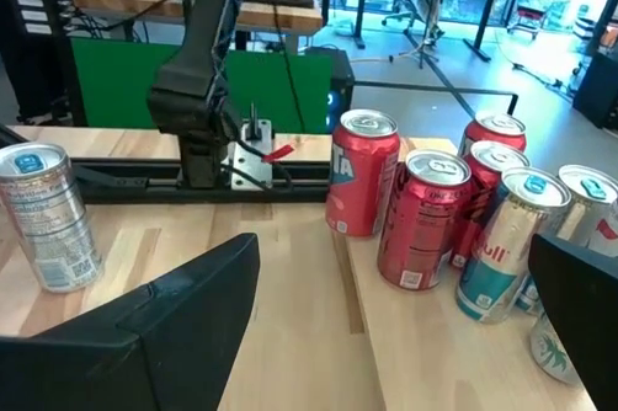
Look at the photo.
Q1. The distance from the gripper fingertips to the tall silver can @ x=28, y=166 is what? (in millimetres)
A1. 342 mm.

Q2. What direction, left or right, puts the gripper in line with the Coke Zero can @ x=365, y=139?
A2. Left.

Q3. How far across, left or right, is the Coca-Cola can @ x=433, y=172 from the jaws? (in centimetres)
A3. 4.2 cm right.

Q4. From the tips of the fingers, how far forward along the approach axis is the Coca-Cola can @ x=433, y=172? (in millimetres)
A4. 202 mm.

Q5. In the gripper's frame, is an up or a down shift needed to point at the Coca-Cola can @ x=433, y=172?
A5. Down.

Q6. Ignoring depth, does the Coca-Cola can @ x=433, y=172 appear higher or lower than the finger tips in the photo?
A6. Higher.

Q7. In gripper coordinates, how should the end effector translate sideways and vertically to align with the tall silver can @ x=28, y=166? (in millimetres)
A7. 276 mm left, 39 mm down.

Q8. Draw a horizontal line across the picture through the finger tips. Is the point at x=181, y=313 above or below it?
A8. Below.

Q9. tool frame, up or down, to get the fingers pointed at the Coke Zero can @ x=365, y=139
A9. Down.

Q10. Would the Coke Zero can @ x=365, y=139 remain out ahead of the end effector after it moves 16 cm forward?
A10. Yes.

